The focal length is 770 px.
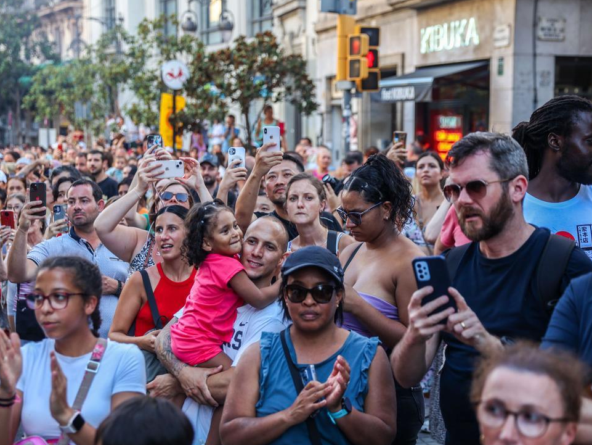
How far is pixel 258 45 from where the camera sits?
16757mm

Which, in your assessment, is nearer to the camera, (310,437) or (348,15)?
(310,437)

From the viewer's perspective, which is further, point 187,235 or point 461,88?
point 461,88

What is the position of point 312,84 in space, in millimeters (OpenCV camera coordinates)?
(401, -3319, 18686)

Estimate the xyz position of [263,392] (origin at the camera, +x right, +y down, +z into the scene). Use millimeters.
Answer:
(-136, 717, 3256)

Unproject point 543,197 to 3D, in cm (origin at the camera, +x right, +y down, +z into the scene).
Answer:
(134, -14, 419)

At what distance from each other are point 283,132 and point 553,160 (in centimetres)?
1638

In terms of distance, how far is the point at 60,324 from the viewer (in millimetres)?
3196

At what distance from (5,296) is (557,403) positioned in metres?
5.85

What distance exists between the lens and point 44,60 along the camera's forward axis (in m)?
49.3

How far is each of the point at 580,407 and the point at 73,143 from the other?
21.2 metres

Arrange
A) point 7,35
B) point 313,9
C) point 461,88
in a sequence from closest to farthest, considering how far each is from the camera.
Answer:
1. point 461,88
2. point 313,9
3. point 7,35

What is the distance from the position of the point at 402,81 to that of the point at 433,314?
14.8 metres

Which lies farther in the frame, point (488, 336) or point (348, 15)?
point (348, 15)

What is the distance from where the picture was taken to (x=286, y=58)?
17386 millimetres

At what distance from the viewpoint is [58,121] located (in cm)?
5129

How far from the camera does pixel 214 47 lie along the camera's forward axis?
30.5 metres

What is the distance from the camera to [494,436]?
211 centimetres

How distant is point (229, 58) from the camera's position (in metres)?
15.9

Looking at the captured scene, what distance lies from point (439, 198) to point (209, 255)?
407 cm

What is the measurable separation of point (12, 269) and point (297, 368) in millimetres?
2841

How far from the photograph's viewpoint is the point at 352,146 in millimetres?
13935

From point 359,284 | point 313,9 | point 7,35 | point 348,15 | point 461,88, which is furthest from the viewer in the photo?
point 7,35
